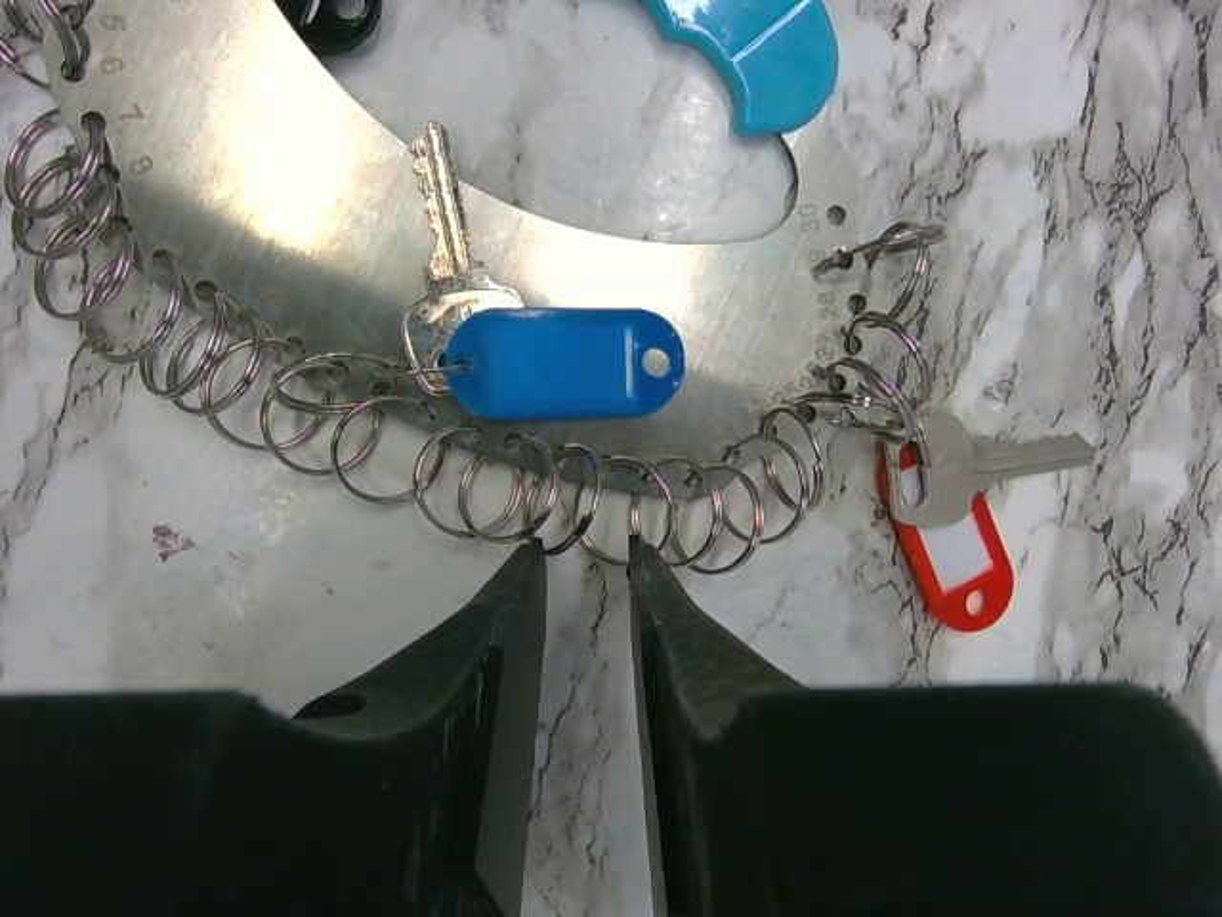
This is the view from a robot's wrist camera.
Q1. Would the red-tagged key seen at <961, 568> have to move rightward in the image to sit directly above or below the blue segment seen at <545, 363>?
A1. No

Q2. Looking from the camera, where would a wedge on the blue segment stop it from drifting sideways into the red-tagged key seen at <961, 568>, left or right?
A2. Right

